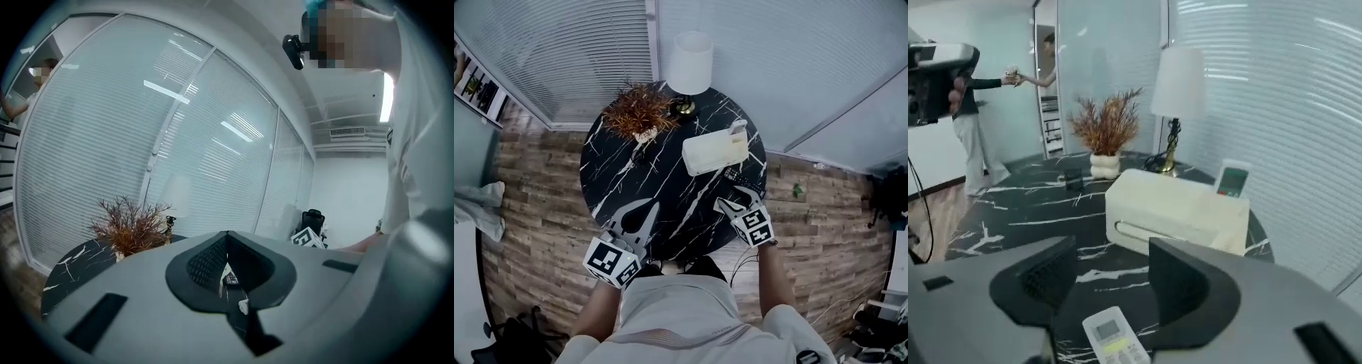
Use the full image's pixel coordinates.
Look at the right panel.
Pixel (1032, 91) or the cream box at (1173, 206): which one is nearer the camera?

The cream box at (1173, 206)

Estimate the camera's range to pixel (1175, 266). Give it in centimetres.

About 7.5 cm

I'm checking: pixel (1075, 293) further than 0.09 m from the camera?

Yes

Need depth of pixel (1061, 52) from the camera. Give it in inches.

About 34.4 in

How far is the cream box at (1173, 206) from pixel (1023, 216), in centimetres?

About 32.9 cm

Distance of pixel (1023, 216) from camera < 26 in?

Yes

